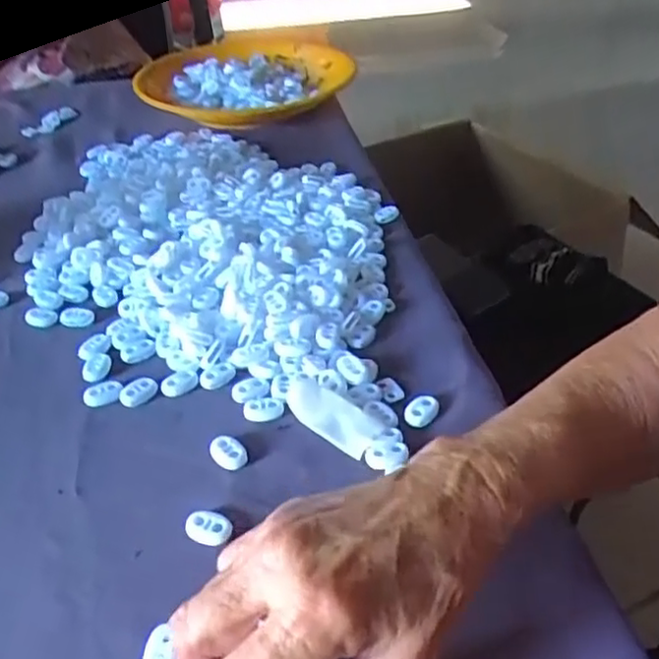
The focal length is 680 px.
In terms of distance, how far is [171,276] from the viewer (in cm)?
47.8

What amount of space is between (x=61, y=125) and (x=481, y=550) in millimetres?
661

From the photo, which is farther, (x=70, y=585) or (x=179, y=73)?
(x=179, y=73)

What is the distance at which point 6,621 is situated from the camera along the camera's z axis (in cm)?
29.2

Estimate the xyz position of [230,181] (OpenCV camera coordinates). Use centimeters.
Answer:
(-8.3, -12.4, 57.4)

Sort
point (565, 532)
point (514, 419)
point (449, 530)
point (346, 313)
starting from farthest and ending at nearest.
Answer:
point (346, 313)
point (565, 532)
point (514, 419)
point (449, 530)

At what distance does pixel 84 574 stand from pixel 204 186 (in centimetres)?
34.4

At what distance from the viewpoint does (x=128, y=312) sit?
0.458 metres

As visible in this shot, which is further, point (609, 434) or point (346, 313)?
point (346, 313)

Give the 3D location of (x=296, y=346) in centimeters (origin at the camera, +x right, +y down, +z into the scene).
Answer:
(-2.0, 1.1, 41.7)

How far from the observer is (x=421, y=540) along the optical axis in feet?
0.752

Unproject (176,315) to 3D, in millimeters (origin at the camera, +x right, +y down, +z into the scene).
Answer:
(-99, -9, 441)

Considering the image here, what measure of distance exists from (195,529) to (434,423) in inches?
5.56

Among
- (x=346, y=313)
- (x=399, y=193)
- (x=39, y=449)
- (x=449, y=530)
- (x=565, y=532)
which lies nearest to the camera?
(x=449, y=530)

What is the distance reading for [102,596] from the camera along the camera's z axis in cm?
30.1

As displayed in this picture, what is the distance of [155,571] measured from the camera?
0.310m

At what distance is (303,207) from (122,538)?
31.6 cm

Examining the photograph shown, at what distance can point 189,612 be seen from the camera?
0.763 feet

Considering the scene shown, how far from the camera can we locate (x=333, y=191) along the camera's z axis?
576 millimetres

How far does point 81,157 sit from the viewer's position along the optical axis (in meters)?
0.661

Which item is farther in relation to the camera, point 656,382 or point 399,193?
point 399,193

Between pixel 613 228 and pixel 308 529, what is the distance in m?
1.071

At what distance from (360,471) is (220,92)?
0.504 metres
